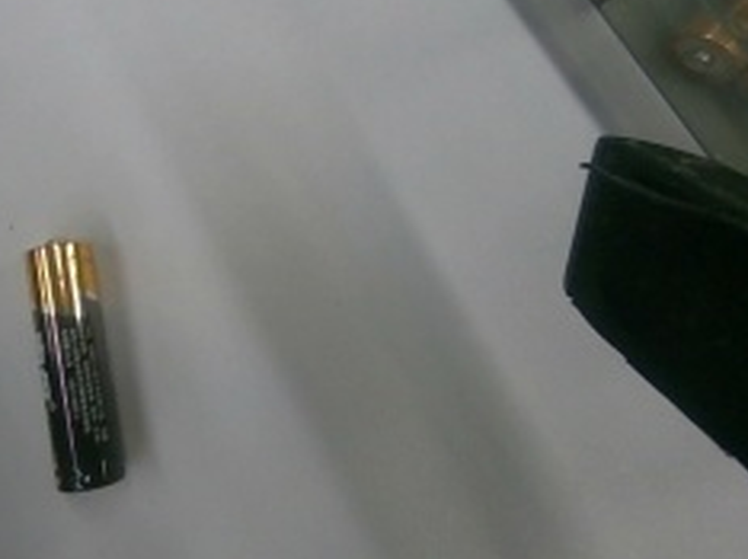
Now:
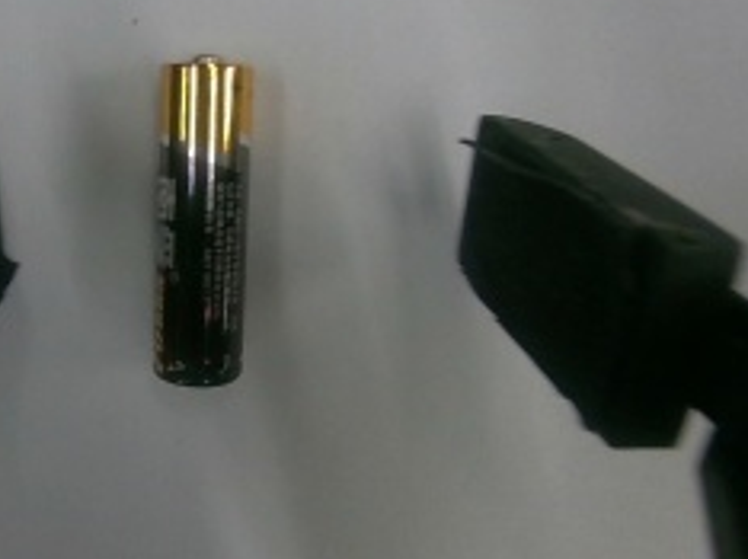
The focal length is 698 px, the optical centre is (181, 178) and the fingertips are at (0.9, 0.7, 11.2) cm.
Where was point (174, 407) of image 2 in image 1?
[79, 514]
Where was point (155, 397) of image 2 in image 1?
[60, 512]
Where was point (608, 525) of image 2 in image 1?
out of view
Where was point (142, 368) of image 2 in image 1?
[43, 492]
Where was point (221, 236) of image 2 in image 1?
[80, 367]
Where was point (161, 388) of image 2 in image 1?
[62, 502]
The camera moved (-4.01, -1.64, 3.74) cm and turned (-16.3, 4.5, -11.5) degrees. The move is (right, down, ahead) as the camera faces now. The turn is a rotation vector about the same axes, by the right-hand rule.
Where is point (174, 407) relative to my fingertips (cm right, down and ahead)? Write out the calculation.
Match in image 1: (79, 514)
Lens distortion: small
With the camera's turn undone = (79, 514) rotated by (16.3, -4.5, 11.5) degrees = (-9, 269)
Parallax in x = -9 − 174 = -183 px
Pixels from centre = -9 − 181 = -190 px
Depth = (focal length × move right − pixels from centre × move ahead) ÷ parallax = (698 × (-4.01) − (-190) × 3.74) ÷ (-183) = (-2798.98 − (-710.6)) ÷ (-183) = -2088.38 ÷ (-183) = 11.4 cm
Right of the camera = (x − centre x) × depth ÷ focal length = (174 − 181) × 11.4 ÷ 698 = -0.1 cm
Down from the camera = (y − centre y) × depth ÷ focal length = (407 − 178) × 11.4 ÷ 698 = 3.7 cm
From the fingertips = (right, down, depth) − fingertips = (-0.1, 3.7, 11.4) − (0.9, 0.7, 11.2) = (-1.0, 3.0, 0.2) cm
Between the fingers? no
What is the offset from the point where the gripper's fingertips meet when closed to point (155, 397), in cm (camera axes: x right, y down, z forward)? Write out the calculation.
Match in image 1: (60, 512)
Lens distortion: small
With the camera's turn undone = (60, 512) rotated by (16.3, -4.5, 11.5) degrees = (-26, 264)
Parallax in x = -26 − 155 = -181 px
Pixels from centre = -26 − 181 = -207 px
Depth = (focal length × move right − pixels from centre × move ahead) ÷ parallax = (698 × (-4.01) − (-207) × 3.74) ÷ (-181) = (-2798.98 − (-774.18)) ÷ (-181) = -2024.8 ÷ (-181) = 11.2 cm
Right of the camera = (x − centre x) × depth ÷ focal length = (155 − 181) × 11.2 ÷ 698 = -0.4 cm
Down from the camera = (y − centre y) × depth ÷ focal length = (397 − 178) × 11.2 ÷ 698 = 3.5 cm
From the fingertips = (right, down, depth) − fingertips = (-0.4, 3.5, 11.2) − (0.9, 0.7, 11.2) = (-1.3, 2.8, 0.0) cm
Between the fingers? no
